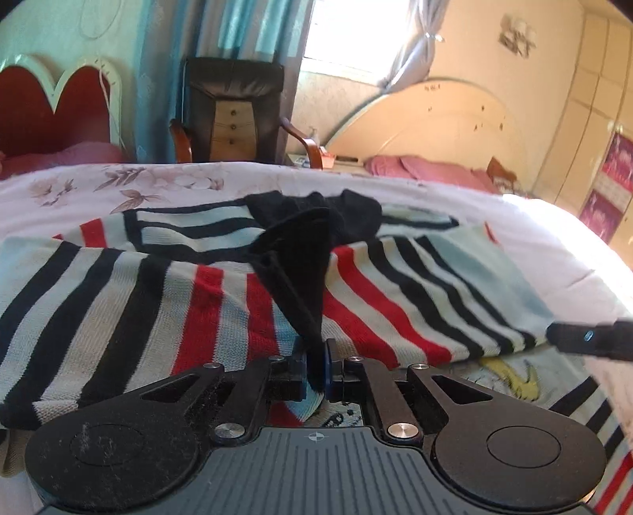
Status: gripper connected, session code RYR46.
how much further is the cream headboard at (x=435, y=131) than the pink floral bedspread at (x=166, y=185) from the cam
(in cm)
Answer:
132.7 cm
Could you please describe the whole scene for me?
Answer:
A striped knitted garment in black, red and pale grey lies on a bed with a light floral cover, with a dark gripper in the foreground. Behind it are a dark armchair, a red headboard with a cream border, a beige rounded headboard and a bright window with curtains.
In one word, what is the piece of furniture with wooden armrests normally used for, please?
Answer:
Sitting
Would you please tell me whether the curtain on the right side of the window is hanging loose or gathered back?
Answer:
It is gathered back to the side.
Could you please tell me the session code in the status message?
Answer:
The session code is RYR46.
